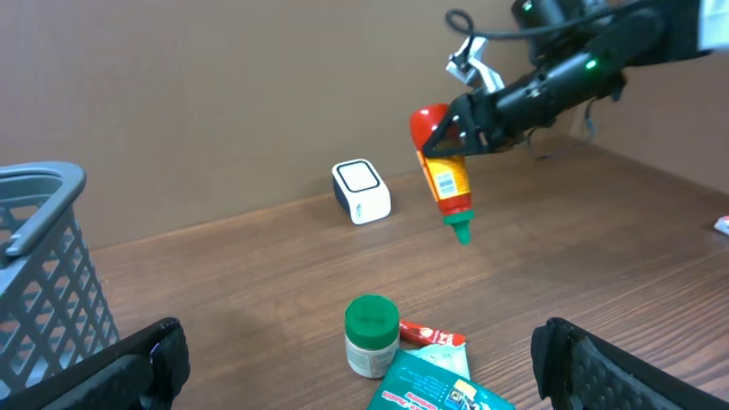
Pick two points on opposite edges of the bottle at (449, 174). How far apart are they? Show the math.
True span ≈ 4.9 cm
Opposite edges: (427, 182), (465, 169)
Apparent span = √((465 − 427)² + (182 − 169)²) = 40 px
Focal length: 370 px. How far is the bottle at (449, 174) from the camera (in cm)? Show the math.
Distance = focal length × true span / apparent span = 370 × 4.9 / 40 = 45.3 cm
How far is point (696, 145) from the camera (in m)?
0.831
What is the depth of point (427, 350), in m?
0.458
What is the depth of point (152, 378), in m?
0.081
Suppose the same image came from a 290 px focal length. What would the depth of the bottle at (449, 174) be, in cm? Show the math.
Distance = focal length × true span / apparent span = 290 × 4.9 / 40 = 35.5 cm
